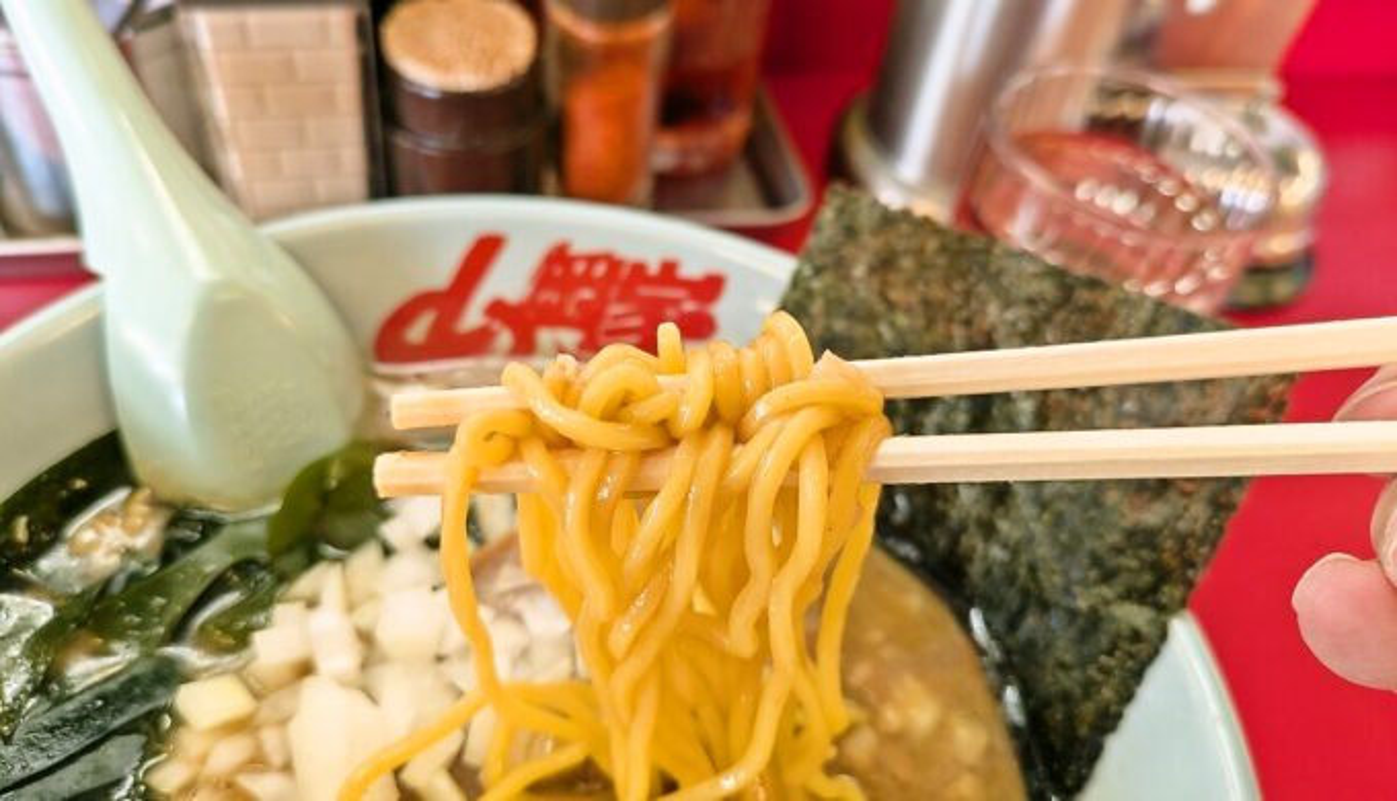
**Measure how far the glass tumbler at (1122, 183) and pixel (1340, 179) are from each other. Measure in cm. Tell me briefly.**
Looks like 8.7cm.

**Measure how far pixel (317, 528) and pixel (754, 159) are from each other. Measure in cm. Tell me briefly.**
Looks like 16.8cm.

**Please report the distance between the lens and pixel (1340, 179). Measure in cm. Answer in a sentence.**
I'd estimate 52.7cm.

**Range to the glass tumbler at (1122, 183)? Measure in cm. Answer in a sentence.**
The depth is 48.4cm.

